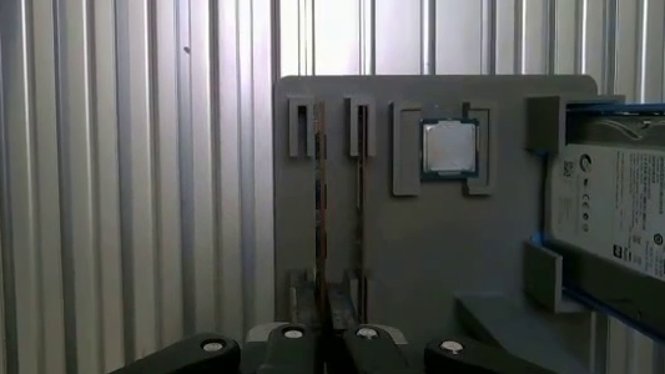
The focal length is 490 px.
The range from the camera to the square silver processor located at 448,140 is 0.301 m.
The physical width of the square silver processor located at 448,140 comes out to 0.033 m.
